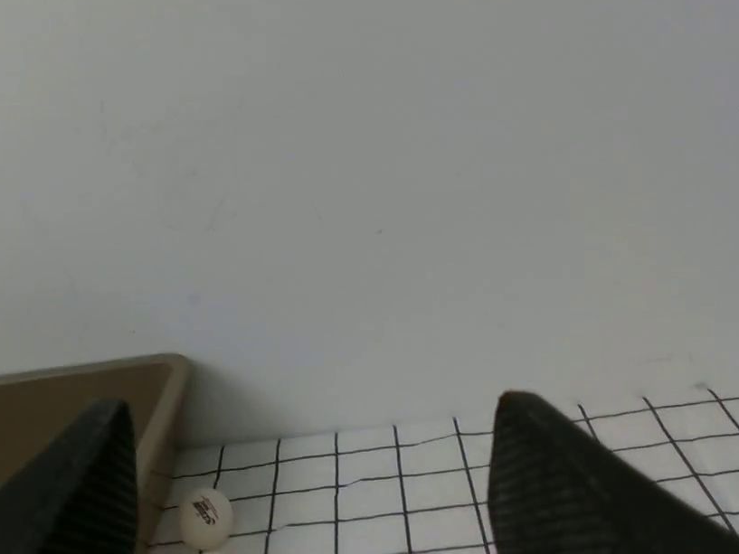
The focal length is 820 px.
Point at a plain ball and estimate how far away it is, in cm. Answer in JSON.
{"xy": [203, 510], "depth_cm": 56.1}
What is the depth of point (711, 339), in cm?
62.7
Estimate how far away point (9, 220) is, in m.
0.633
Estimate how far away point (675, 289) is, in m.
0.614
